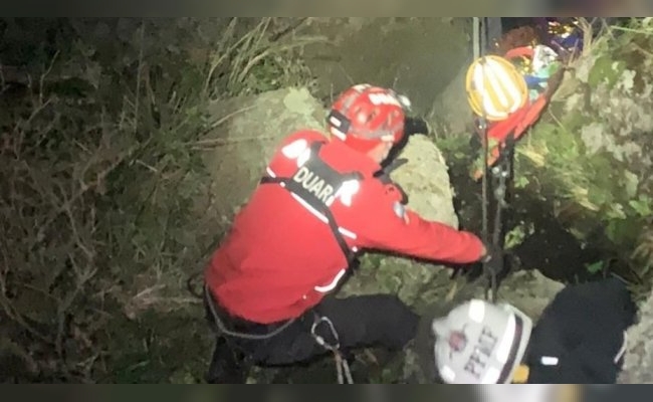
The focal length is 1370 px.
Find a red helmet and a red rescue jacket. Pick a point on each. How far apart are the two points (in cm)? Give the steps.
Red helmet: pixel (368, 117), depth ≈ 416.4 cm
Red rescue jacket: pixel (303, 241), depth ≈ 415.5 cm
Offset across the image ≈ 42.7 cm
Depth offset = 416.4 - 415.5 = 0.9 cm
Total distance = √(offset across the image² + depth offset²) = √(42.7² + 0.9²) = 42.7 cm
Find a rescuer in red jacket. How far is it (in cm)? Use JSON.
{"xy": [321, 243], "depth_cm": 414.9}
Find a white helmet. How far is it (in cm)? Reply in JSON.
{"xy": [480, 343], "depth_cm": 414.0}
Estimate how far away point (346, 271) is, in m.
4.147
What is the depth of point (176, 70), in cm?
420.0
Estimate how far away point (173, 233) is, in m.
4.173
